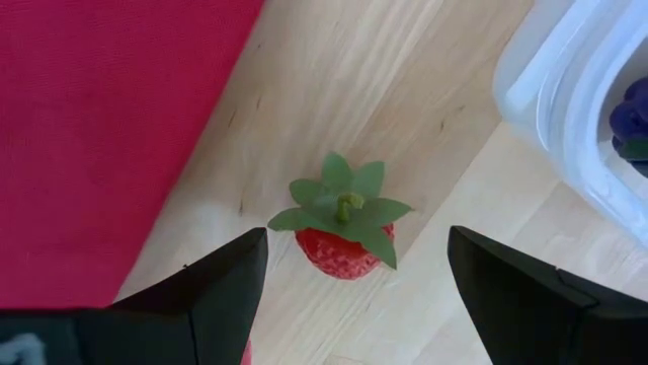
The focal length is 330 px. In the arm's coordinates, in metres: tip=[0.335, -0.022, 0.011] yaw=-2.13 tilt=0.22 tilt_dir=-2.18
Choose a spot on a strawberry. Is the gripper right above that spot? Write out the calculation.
Strawberry: at (344, 225)
Spot straight below the gripper: (356, 239)
Error right in the image ≈ -0.006 m
Error up in the image ≈ 0.010 m
Image right, in the arm's axes = (cos(yaw), sin(yaw)) = (cos(-2.13), sin(-2.13)) = (-0.531, -0.848)
Image up, in the arm's axes = (-sin(yaw), cos(yaw)) = (0.848, -0.531)
Move = error right · image right + error up · image up = -0.006 · (-0.531, -0.848) + 0.010 · (0.848, -0.531) = (0.012, 0.000) m
Goal = tip + move = (0.335, -0.022) + (0.012, 0.000) = (0.347, -0.022) m
Distance to move = √(0.012² + 0.000²) = 0.012 m
Lined up (within 0.02 m)? 0.012 < 0.02, so yes
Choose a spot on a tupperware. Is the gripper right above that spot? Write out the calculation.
Tupperware: at (582, 92)
Spot straight below the gripper: (356, 239)
Error right in the image ≈ 0.038 m
Error up in the image ≈ 0.050 m
Image right, in the arm's axes = (cos(yaw), sin(yaw)) = (cos(-2.13), sin(-2.13)) = (-0.531, -0.848)
Image up, in the arm's axes = (-sin(yaw), cos(yaw)) = (0.848, -0.531)
Move = error right · image right + error up · image up = 0.038 · (-0.531, -0.848) + 0.050 · (0.848, -0.531) = (0.022, -0.059) m
Goal = tip + move = (0.335, -0.022) + (0.022, -0.059) = (0.357, -0.081) m
Distance to move = √(0.022² + (-0.059)²) = 0.063 m
Lined up (within 0.02 m)? 0.063 ≥ 0.02, so no
